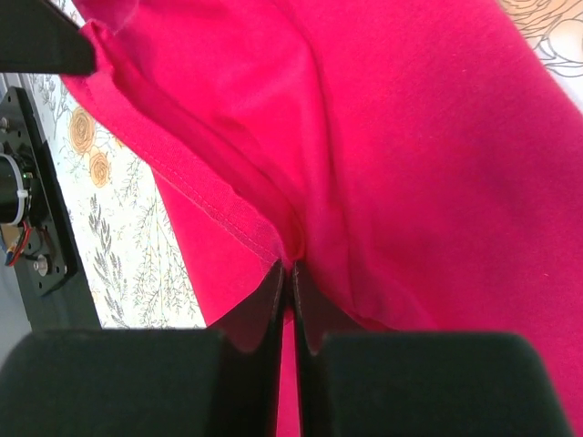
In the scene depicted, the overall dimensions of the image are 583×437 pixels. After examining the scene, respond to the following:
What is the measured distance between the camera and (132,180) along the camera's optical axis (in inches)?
9.99

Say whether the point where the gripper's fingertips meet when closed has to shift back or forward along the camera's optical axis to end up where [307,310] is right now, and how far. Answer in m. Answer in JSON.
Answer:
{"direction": "back", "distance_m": 0.058}

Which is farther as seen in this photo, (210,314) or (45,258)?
(45,258)

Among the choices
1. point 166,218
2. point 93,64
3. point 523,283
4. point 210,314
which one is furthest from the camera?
point 166,218

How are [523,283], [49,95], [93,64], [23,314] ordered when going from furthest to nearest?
[23,314]
[49,95]
[93,64]
[523,283]

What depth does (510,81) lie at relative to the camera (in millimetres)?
120

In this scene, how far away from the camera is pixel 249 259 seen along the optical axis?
0.631 ft

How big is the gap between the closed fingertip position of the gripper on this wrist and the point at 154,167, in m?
0.071

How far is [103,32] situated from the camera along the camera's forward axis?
0.479ft

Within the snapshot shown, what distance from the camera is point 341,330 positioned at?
79 millimetres

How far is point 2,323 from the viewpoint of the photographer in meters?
0.394

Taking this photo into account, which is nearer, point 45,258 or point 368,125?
point 368,125

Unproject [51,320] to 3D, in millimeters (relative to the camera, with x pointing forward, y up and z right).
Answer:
(333, -92, -226)

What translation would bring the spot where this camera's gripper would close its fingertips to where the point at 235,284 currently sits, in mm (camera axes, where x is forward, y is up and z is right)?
(50, -15, -30)

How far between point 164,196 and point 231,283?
0.246ft

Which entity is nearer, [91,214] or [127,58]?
[127,58]

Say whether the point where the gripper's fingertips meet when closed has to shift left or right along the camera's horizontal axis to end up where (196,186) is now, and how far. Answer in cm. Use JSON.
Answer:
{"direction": "left", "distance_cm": 3.8}

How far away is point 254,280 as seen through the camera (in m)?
0.191

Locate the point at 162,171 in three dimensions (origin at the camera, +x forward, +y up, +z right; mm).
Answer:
(150, 21, -54)

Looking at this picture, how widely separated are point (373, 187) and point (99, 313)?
251 mm

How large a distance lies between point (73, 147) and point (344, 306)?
0.893 feet

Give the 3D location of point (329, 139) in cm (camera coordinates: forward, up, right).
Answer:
(15.3, 3.5, 1.6)

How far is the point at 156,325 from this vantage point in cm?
24.8

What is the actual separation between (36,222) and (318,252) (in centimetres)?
30.5

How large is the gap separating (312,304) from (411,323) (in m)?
0.063

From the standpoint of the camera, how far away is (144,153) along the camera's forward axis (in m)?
0.149
